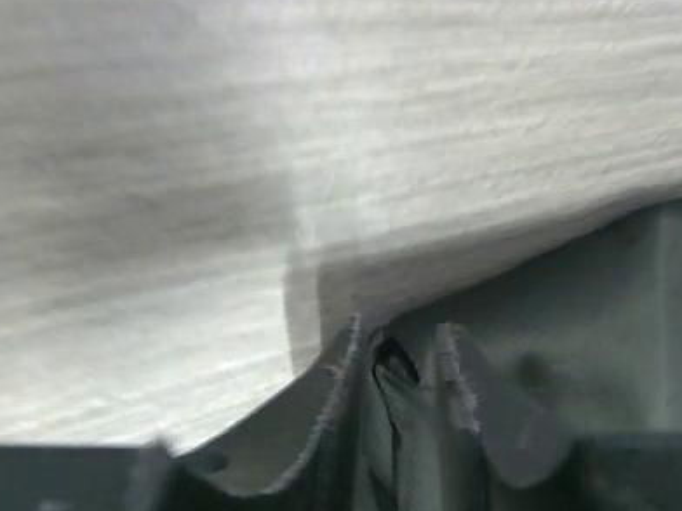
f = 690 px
<question>Now determine: the surface at (517, 400) or the surface at (474, 317), which is farther from the camera? Answer in JSON.</question>
<answer>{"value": "surface at (474, 317)"}</answer>
<question>How do the surface at (468, 115) and the surface at (188, 16) compare, which is closer to the camera? Answer in JSON.</question>
<answer>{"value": "surface at (188, 16)"}</answer>
<question>Which one is closer to the lens, the surface at (301, 4) or the surface at (634, 59), in this image? Answer in JSON.</question>
<answer>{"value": "surface at (301, 4)"}</answer>
<question>Length of the straight line joining the surface at (6, 360) and the surface at (301, 4) (m)? Answer in JSON.</question>
<answer>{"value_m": 0.101}</answer>
<question>Tell me how far into the scene the surface at (6, 360) sits, measured from the camera. Measure in m. Answer in JSON.</question>
<answer>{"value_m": 0.155}</answer>
<question>Work out how far the surface at (517, 400) is from the surface at (634, 59). Measure in m. Answer in JSON.</question>
<answer>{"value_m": 0.155}</answer>
<question>how far the surface at (468, 115) from the surface at (188, 16)
Measure in m. Answer in JSON.</question>
<answer>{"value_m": 0.079}</answer>
